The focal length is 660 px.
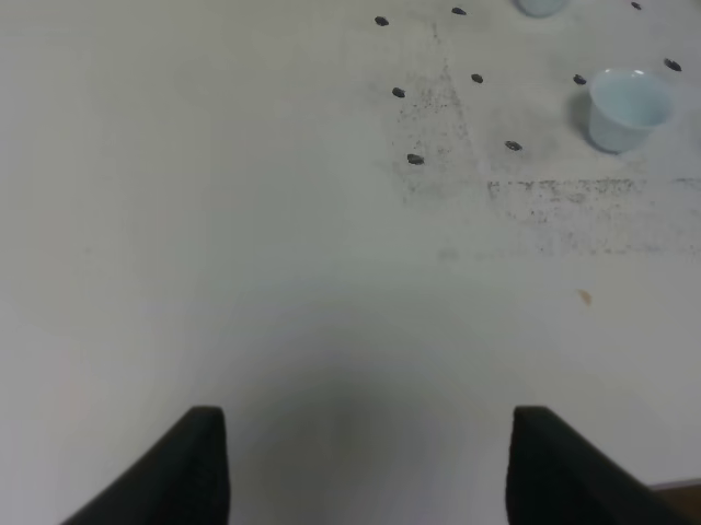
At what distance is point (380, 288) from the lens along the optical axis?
37.2cm

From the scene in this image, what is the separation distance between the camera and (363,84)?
461 millimetres

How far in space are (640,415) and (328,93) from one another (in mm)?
277

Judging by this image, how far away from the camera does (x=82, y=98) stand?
0.432 meters

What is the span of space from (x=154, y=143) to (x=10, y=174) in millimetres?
84

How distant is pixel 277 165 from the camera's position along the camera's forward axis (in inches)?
16.33

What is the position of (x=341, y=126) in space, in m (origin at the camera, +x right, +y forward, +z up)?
(-0.010, 0.437, 0.093)

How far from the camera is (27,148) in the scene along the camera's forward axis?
15.94 inches

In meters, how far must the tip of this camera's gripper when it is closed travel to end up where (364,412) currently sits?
0.211

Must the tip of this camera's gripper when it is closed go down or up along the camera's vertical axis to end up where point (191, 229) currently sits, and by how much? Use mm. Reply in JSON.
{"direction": "up", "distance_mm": 52}

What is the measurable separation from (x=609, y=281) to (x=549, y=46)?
20.4cm

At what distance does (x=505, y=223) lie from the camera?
1.326ft

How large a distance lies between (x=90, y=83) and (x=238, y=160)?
117mm

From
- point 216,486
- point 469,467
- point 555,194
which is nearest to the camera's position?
point 216,486

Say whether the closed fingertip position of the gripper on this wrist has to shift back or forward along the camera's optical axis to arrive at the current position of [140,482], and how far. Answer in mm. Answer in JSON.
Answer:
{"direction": "back", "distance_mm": 32}

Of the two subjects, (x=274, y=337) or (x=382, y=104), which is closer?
(x=274, y=337)

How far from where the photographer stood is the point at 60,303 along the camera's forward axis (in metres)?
0.348

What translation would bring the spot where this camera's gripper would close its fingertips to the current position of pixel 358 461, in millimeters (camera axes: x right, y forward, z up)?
(-2, 193, -62)

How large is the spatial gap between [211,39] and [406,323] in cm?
25.7

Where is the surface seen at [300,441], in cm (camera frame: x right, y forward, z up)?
(-2.7, 32.0, -8.4)

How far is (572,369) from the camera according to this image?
0.354m

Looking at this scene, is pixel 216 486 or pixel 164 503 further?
pixel 216 486

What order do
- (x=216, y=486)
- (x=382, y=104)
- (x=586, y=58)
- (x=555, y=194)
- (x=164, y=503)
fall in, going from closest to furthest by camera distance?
1. (x=164, y=503)
2. (x=216, y=486)
3. (x=555, y=194)
4. (x=382, y=104)
5. (x=586, y=58)

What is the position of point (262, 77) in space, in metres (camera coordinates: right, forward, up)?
(-0.064, 0.457, 0.130)

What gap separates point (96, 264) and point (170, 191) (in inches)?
2.44

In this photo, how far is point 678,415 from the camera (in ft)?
1.130

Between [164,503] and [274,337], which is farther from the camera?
[274,337]
